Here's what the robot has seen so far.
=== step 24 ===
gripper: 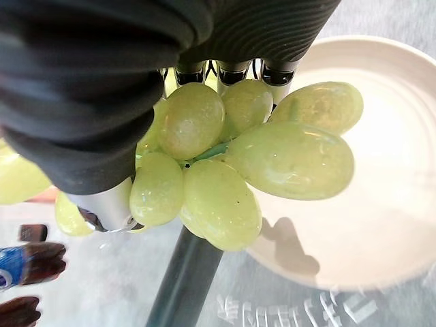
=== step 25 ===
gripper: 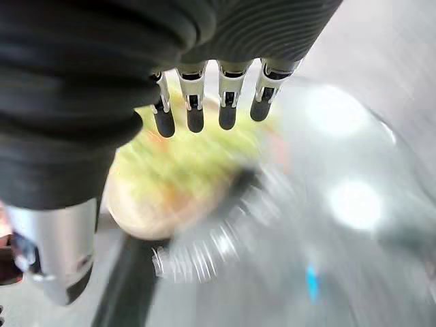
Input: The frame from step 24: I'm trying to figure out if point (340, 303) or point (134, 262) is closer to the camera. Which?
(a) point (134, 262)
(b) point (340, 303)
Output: b
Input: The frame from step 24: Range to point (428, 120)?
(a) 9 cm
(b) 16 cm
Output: b
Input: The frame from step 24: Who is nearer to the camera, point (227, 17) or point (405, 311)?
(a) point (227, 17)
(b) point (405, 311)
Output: a
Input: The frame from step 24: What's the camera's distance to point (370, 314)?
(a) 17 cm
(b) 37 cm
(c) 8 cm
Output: a
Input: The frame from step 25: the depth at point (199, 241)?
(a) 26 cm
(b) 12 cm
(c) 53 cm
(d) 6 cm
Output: a
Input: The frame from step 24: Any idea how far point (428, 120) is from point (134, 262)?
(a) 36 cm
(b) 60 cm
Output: a
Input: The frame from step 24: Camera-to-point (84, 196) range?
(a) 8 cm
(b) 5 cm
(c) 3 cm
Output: a
